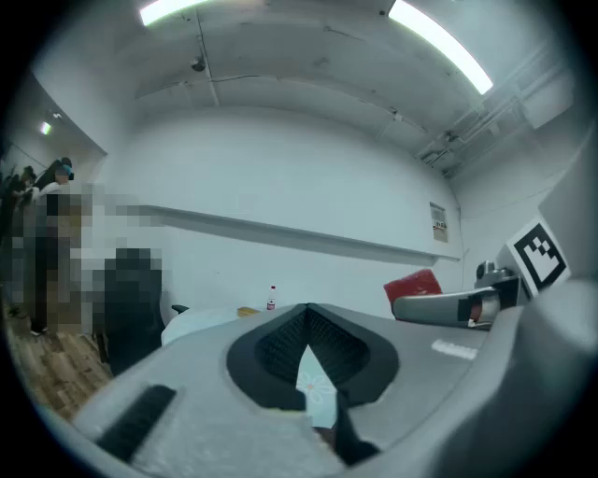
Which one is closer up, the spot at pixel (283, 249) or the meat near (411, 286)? The meat near (411, 286).
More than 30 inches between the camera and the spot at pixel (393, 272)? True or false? True.
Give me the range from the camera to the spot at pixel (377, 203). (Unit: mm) 1403 millimetres.
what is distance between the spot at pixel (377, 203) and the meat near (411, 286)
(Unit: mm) 1522 millimetres.
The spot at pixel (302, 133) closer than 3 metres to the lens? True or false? True.
